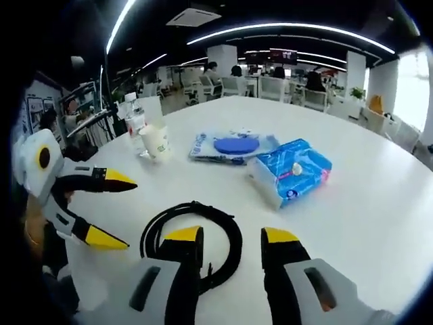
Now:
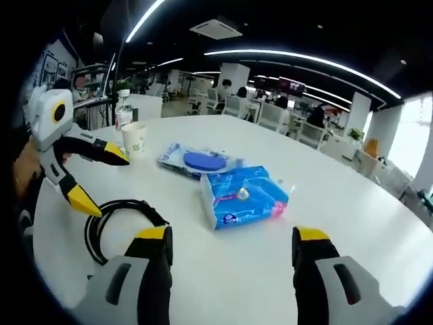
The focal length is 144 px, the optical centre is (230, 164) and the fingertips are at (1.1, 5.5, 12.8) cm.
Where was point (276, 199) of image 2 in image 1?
[322, 167]
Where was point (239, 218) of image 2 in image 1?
[299, 192]
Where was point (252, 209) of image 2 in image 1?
[306, 181]
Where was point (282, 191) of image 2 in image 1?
[325, 159]
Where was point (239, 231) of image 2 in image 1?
[298, 204]
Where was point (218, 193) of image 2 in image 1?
[277, 173]
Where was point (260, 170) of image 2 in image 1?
[302, 142]
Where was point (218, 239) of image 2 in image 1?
[284, 217]
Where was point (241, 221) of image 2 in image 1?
[300, 194]
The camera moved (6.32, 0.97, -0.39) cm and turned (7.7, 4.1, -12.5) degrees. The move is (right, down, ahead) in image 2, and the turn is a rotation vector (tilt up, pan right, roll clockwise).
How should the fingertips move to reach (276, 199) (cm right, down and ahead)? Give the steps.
In image 1: (322, 167)
Lens distortion: too large to triangulate
Estimated depth ~ 23.2 cm
Right of the camera ~ 7.9 cm
Down from the camera ~ 5.9 cm
From the fingertips = (right, down, depth) - fingertips = (7.9, 5.9, 23.2) - (1.1, 5.5, 12.8) = (6.8, 0.4, 10.4) cm
Between the fingers? no
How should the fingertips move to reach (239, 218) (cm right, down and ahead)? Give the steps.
In image 1: (299, 192)
Lens distortion: too large to triangulate
Estimated depth ~ 20.5 cm
Right of the camera ~ 1.4 cm
Down from the camera ~ 8.0 cm
From the fingertips = (right, down, depth) - fingertips = (1.4, 8.0, 20.5) - (1.1, 5.5, 12.8) = (0.3, 2.5, 7.7) cm
Between the fingers? no
